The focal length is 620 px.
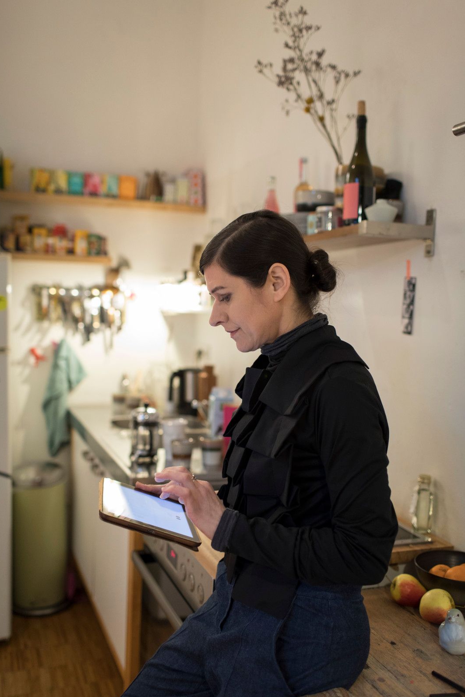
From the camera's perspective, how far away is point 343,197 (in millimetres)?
1849

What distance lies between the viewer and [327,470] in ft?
3.25

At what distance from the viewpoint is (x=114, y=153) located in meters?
3.60

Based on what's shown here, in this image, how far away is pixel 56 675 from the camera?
2625 millimetres

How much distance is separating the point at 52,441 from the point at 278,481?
2629mm

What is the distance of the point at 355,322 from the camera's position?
213 cm

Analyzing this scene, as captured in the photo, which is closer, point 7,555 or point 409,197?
point 409,197

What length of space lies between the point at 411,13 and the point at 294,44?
2.50 ft

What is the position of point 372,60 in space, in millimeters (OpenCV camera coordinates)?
(450, -929, 2007)

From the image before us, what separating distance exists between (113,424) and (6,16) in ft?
7.37

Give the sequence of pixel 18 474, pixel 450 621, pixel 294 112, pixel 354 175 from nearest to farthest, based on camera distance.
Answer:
pixel 450 621, pixel 354 175, pixel 294 112, pixel 18 474

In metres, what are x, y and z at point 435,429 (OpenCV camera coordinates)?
(0.57, 0.23, 1.75)

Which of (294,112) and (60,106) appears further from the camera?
(60,106)

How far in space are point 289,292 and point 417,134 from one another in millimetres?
920

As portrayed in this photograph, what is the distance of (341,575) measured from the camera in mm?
977

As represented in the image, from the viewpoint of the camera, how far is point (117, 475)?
92.9 inches

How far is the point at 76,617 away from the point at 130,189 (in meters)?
2.29

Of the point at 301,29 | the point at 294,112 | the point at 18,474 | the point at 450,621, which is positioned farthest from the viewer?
the point at 18,474

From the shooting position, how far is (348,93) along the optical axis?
2.15m

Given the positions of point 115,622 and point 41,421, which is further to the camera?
point 41,421

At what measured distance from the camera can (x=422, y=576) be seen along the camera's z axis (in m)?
1.44

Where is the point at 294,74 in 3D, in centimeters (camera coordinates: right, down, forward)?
(25, -110, 250)

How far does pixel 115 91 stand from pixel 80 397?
176cm
